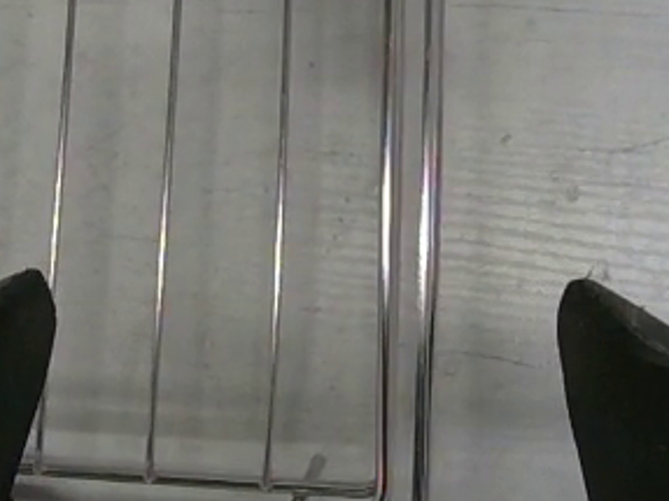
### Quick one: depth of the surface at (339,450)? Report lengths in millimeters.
Approximately 246 millimeters.

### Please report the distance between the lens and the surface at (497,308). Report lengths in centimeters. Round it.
Approximately 24 centimeters.

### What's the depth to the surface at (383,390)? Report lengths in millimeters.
Approximately 244 millimeters.

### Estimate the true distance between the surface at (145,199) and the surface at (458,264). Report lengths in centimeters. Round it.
Approximately 9 centimeters.

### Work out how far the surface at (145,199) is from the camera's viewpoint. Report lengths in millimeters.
Approximately 260 millimeters.

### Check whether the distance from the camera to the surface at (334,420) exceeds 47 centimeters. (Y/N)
N.

